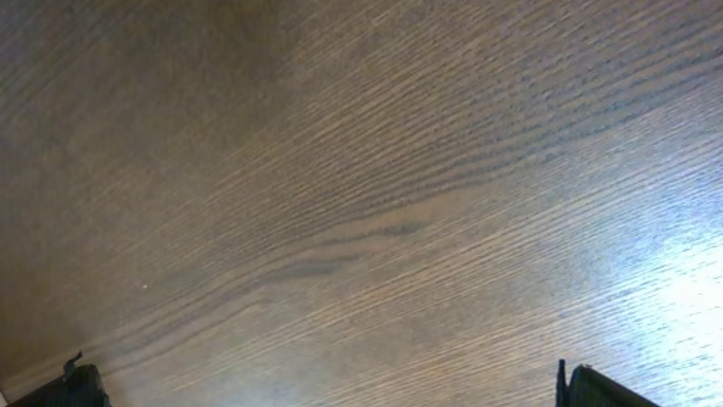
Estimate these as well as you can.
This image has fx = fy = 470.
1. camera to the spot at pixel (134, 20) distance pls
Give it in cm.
24.0
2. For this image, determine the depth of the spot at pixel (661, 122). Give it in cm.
21.2
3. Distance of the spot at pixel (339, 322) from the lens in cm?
26.6
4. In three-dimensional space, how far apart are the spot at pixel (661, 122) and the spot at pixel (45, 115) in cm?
32.3
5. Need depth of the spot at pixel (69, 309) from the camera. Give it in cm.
30.0
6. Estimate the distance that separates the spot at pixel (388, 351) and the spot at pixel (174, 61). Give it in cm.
19.8
